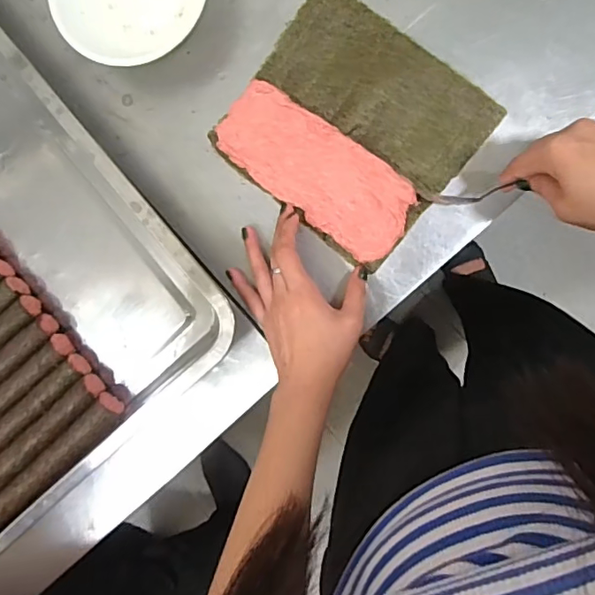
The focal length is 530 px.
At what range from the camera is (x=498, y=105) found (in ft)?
1.42

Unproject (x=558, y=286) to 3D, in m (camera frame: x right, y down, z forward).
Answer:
(0.600, -0.029, 1.193)

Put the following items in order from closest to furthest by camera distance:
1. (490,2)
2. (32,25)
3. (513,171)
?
(513,171) < (490,2) < (32,25)

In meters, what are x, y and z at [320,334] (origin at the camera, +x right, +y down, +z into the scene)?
(0.019, 0.028, 0.430)

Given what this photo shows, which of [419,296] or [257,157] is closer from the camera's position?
[257,157]

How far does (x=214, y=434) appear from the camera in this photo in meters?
0.53

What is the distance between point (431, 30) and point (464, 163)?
122 mm

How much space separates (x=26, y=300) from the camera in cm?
51.8

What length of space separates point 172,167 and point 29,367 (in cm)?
23.6

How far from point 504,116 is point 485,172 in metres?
0.05

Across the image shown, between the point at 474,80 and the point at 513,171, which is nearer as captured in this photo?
the point at 513,171

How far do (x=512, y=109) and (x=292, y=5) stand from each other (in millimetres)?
217

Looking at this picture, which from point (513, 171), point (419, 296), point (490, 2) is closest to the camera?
point (513, 171)

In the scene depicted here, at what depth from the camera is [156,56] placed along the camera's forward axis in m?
0.47

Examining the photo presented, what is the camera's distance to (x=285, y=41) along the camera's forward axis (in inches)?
18.17

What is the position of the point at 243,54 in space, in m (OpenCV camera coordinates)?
(-0.049, -0.226, 0.469)

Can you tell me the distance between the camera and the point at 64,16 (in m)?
0.46

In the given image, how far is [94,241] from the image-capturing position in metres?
0.52

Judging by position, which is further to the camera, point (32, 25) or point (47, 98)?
point (32, 25)

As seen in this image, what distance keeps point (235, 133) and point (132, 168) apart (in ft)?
0.38

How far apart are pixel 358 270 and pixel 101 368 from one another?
277 millimetres

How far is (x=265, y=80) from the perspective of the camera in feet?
1.52

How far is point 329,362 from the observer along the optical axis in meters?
0.43
